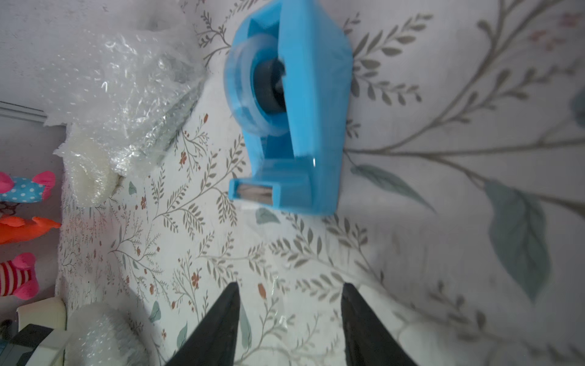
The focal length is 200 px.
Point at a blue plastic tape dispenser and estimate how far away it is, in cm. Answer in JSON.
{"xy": [289, 64], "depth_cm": 8.9}
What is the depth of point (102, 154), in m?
0.28
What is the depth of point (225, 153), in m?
0.18
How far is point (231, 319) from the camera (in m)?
0.08
